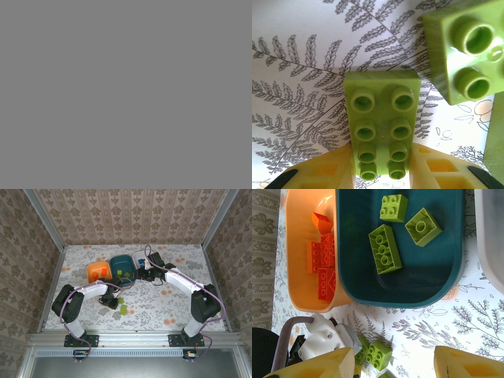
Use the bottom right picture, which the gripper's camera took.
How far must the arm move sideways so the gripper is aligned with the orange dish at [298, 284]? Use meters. 0.188 meters left.
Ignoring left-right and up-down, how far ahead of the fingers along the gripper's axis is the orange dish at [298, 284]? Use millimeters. Something like 250 millimeters.
